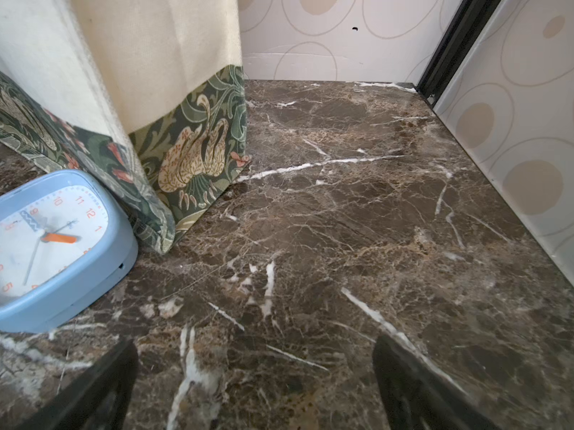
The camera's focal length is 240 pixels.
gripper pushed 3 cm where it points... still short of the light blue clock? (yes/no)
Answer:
yes
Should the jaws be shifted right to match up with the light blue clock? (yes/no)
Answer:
no
